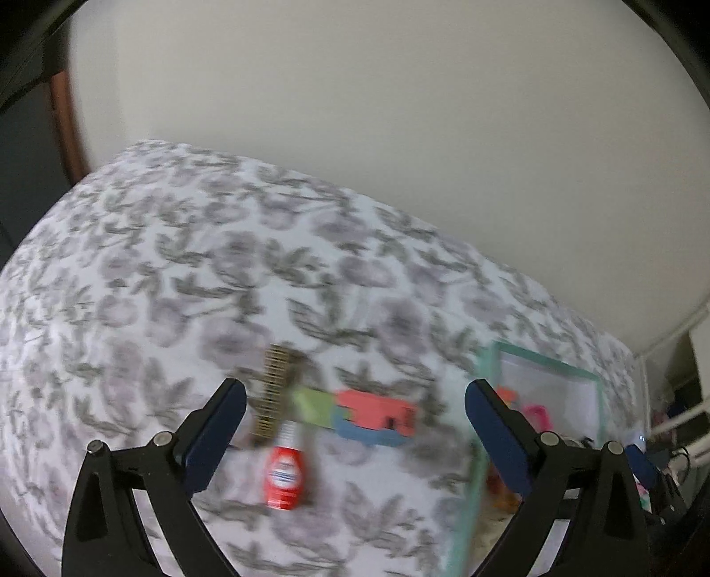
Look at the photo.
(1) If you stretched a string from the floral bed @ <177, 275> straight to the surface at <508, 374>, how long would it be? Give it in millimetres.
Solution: 404mm.
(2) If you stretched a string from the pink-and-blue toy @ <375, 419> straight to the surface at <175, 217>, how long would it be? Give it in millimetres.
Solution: 362mm.
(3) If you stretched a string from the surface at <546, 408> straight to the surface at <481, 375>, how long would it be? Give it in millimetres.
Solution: 116mm.
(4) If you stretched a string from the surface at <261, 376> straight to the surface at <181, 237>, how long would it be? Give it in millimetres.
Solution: 216mm.
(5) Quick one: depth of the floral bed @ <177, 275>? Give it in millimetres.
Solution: 267mm.
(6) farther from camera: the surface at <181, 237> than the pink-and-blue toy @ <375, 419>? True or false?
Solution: True.
